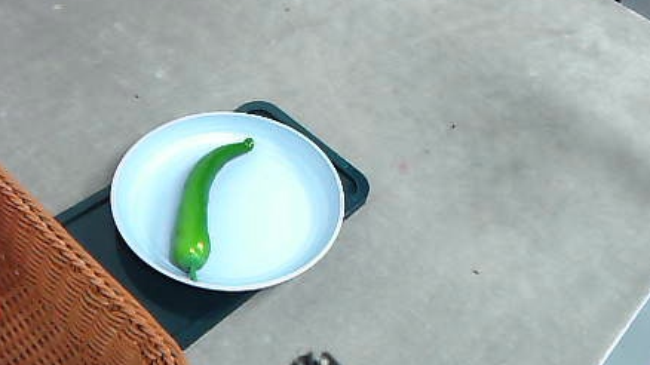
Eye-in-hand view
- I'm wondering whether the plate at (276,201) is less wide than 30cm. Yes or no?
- yes
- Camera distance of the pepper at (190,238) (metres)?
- 0.552m
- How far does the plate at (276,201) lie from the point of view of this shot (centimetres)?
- 62.0cm
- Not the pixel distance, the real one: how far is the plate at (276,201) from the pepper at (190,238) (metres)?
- 0.101m
